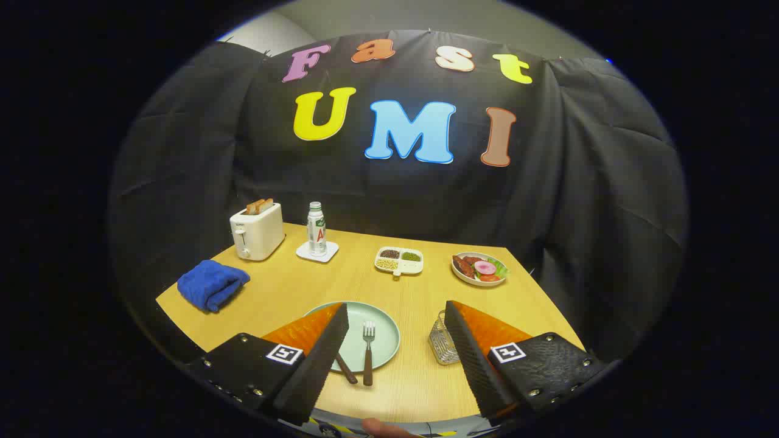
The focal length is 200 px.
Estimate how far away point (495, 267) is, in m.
0.592
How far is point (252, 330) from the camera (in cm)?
28.9
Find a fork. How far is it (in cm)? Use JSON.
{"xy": [368, 352], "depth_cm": 30.2}
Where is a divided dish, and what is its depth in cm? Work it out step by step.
Position in the image: (398, 260)
Endpoints: (375, 258), (423, 265)
Apparent size = √((423 − 375)² + (265 − 258)²) = 49 px
Real size ≈ 16.0 cm
Depth = focal length × real size / apparent size = 200 × 16.0 / 49 = 65.3 cm
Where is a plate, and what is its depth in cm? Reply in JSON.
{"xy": [387, 332], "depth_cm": 35.4}
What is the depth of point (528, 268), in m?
0.830
